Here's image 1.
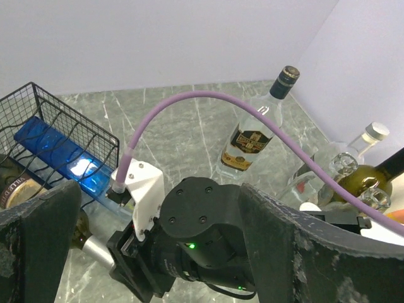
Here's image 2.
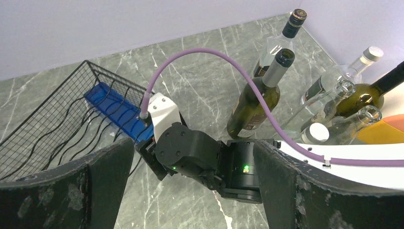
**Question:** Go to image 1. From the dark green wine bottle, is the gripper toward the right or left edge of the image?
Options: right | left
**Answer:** left

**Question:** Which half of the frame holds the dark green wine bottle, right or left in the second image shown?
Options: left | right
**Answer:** right

